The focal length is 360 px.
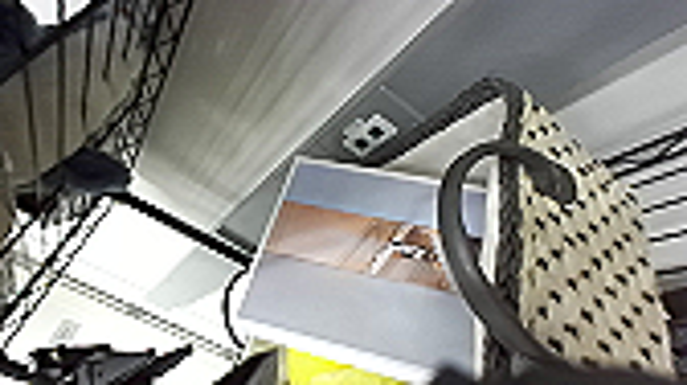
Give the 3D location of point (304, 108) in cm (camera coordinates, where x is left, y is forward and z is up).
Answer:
(3.9, 48.3, 11.8)

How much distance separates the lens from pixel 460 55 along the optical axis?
1.070 feet

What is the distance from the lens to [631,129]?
0.38m

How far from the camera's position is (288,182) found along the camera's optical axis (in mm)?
347

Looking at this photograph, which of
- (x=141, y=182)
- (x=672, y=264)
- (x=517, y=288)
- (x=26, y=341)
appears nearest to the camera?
(x=517, y=288)

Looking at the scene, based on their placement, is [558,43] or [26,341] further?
[26,341]

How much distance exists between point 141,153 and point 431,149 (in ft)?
1.89

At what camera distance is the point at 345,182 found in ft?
1.12

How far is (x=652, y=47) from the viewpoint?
12.61 inches

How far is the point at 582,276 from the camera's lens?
0.23 m

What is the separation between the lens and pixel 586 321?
0.21 metres

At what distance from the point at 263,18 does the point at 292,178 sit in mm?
193

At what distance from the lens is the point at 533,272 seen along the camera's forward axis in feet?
0.67

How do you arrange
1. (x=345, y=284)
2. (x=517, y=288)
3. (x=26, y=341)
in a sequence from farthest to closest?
(x=26, y=341) > (x=345, y=284) > (x=517, y=288)

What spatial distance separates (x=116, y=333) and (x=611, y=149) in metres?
2.86

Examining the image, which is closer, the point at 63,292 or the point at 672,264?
the point at 672,264

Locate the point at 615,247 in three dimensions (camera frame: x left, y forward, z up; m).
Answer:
(-0.208, 0.261, -0.038)

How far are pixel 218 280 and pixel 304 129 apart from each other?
678 mm

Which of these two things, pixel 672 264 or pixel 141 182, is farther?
pixel 141 182

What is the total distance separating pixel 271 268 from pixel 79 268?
4.862 ft

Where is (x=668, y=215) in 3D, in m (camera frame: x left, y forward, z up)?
(-0.390, 0.412, -0.023)

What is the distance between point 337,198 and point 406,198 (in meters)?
0.06

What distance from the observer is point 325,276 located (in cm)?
28.6
